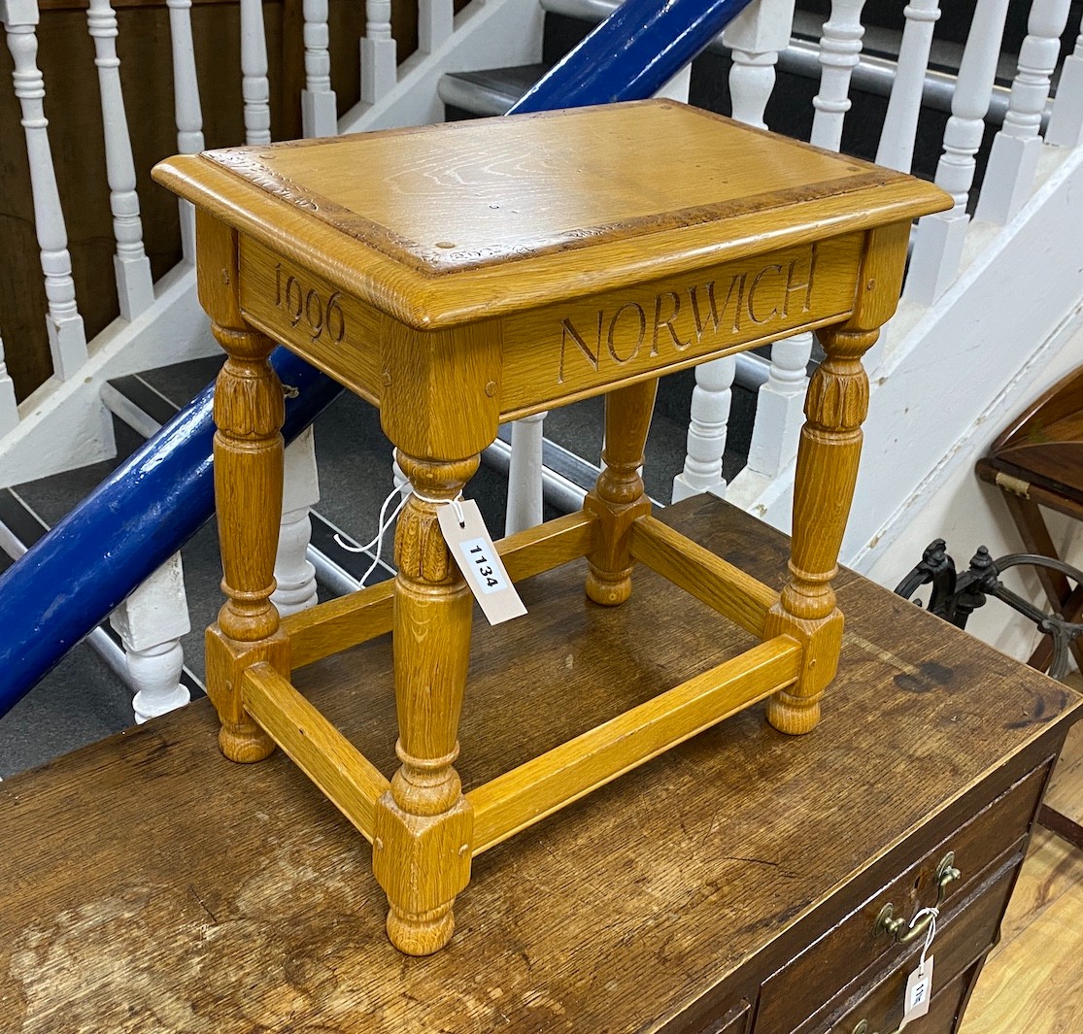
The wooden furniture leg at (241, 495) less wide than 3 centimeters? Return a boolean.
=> false
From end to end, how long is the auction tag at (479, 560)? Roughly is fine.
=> approx. 8 centimeters
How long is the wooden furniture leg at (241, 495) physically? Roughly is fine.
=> approx. 39 centimeters
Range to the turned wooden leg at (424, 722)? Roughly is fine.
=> approx. 114 centimeters
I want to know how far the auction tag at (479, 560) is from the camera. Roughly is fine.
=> approx. 109 centimeters
